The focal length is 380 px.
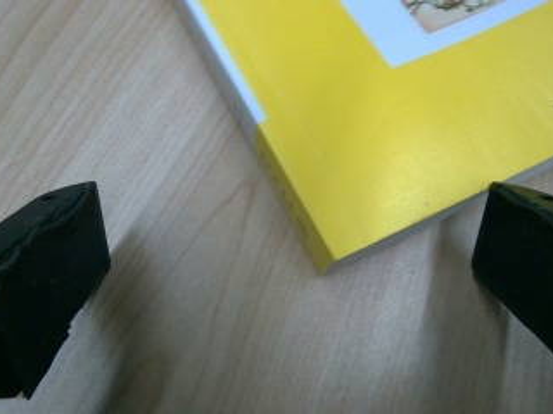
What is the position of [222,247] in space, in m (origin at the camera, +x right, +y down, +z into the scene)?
(-0.014, 0.011, 0.097)

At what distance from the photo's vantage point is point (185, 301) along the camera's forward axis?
0.09 metres

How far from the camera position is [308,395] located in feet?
0.28

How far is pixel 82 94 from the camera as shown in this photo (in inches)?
4.48

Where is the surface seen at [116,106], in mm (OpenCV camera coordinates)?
(-49, -31, 113)

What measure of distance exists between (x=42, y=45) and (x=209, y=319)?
0.347 ft

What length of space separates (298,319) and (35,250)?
0.192ft

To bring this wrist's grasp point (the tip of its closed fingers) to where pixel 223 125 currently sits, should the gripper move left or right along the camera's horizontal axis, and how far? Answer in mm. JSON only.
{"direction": "left", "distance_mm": 22}

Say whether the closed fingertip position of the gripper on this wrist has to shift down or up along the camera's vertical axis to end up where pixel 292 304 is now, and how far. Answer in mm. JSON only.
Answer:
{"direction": "down", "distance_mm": 22}

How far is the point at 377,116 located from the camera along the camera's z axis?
0.10 metres

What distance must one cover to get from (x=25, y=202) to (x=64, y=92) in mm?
38

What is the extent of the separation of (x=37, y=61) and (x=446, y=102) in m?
0.12

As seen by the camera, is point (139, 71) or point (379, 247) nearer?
point (379, 247)

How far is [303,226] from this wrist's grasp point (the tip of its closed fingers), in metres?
0.02

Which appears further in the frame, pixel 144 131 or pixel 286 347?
pixel 144 131

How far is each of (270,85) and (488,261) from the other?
0.07m

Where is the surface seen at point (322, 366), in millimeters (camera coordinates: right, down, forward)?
(11, 37, 88)

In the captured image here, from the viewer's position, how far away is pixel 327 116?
0.319 feet

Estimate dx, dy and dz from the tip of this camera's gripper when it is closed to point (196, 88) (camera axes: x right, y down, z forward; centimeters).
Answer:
(-3.1, -3.9, 0.4)

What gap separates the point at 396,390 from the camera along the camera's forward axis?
8.7 cm

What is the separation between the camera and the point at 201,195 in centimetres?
10.3

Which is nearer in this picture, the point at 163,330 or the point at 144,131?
the point at 163,330

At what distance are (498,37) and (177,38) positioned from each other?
9.8 cm

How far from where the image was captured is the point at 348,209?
0.09 metres

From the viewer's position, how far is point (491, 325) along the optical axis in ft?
0.30
